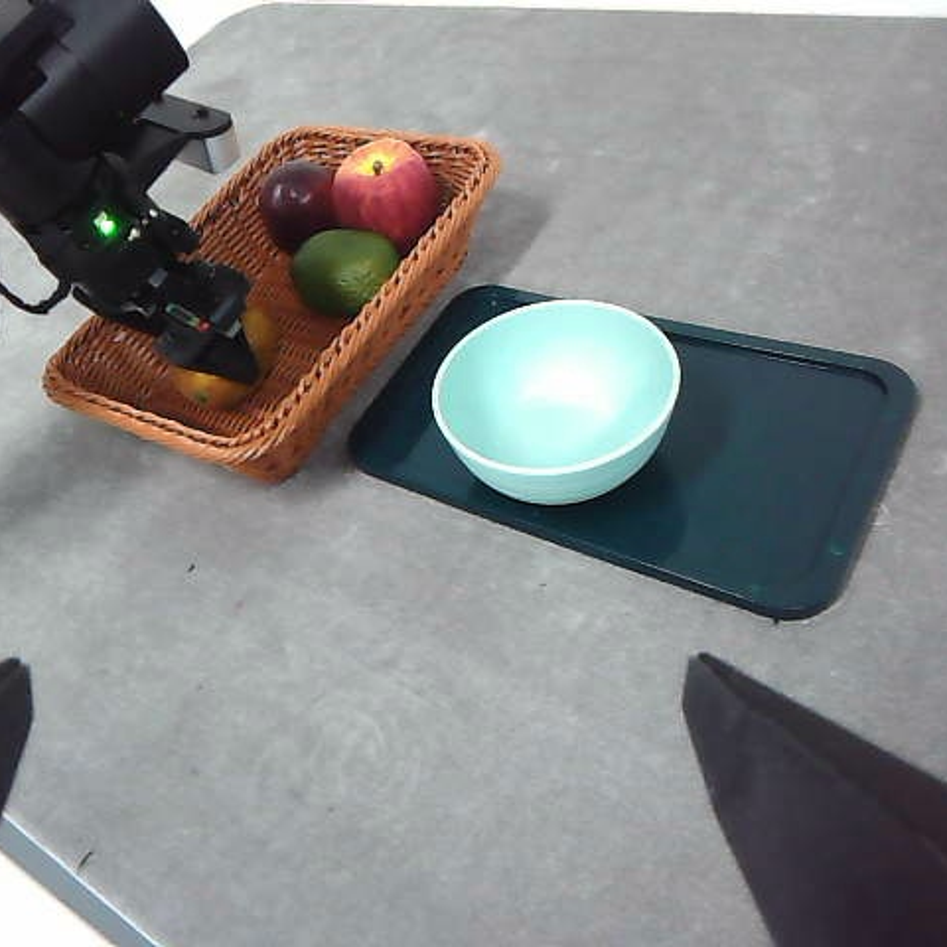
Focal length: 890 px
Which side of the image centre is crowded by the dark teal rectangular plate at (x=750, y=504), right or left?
right
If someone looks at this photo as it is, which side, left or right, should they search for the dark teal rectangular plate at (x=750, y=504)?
right
